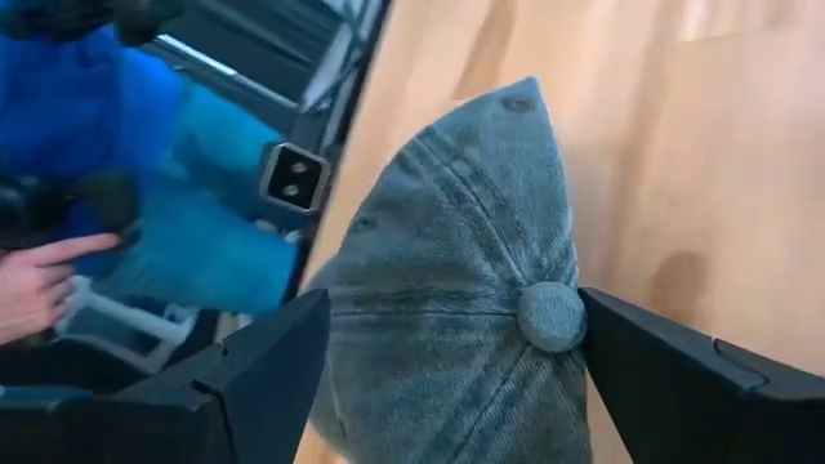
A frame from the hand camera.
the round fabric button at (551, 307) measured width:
1.6 centimetres
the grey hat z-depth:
10.0 centimetres
